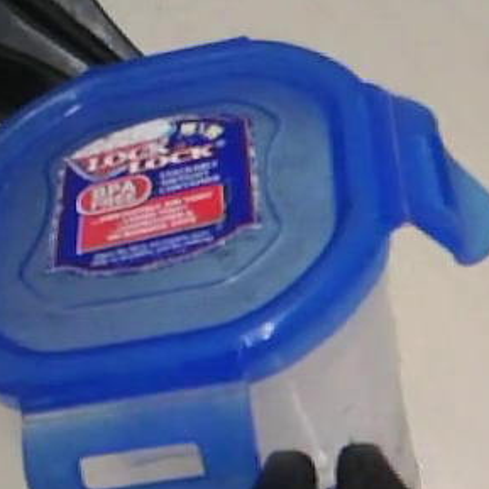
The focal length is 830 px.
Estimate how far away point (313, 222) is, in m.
0.128
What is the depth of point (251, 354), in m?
0.117
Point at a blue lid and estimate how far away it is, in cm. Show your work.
Position in the image: (170, 225)
Edge pixels: (17, 400), (339, 65)
Size in the image = sqrt((339 - 17)^2 + (400 - 65)^2) = 465 px
Real size ≈ 7.9 cm
Depth = focal length * real size / size in the image = 830 * 7.9 / 465 = 14.1 cm
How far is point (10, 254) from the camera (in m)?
0.141
